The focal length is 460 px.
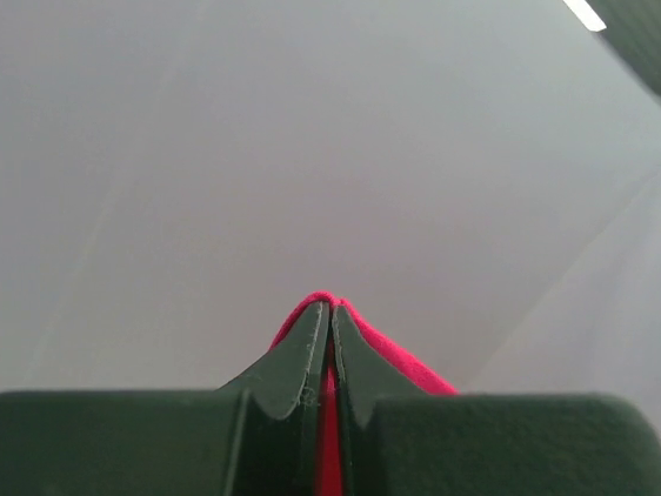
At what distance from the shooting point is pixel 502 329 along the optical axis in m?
1.03

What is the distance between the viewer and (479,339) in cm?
101.7

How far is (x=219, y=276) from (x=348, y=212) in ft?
0.76

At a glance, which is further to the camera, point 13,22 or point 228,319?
point 228,319

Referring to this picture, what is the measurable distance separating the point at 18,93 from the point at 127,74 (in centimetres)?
12.2

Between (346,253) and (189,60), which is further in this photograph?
(346,253)

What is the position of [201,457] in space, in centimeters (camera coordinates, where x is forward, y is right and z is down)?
(3.1, -0.9, 1.4)

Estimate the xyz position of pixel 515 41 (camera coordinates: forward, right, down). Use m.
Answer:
(0.729, 0.293, -0.326)

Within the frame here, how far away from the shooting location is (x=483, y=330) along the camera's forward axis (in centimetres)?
100.9

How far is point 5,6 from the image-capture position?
48.9cm

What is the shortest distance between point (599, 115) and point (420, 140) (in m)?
0.37

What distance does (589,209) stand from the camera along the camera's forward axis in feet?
3.12

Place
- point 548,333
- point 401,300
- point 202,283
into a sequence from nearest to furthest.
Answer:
point 202,283 → point 401,300 → point 548,333

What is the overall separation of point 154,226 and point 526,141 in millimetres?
637

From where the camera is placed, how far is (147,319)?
72.9 cm

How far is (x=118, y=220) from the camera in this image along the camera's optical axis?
64.2 centimetres

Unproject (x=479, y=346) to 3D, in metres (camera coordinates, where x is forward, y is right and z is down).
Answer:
(1.029, 0.334, 0.221)

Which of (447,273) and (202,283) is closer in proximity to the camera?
(202,283)

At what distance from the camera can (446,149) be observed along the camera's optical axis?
767 mm

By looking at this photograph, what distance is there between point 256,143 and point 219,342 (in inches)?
13.73

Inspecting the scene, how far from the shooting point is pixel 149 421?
32 millimetres

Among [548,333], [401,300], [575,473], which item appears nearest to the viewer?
[575,473]

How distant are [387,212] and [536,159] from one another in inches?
11.98
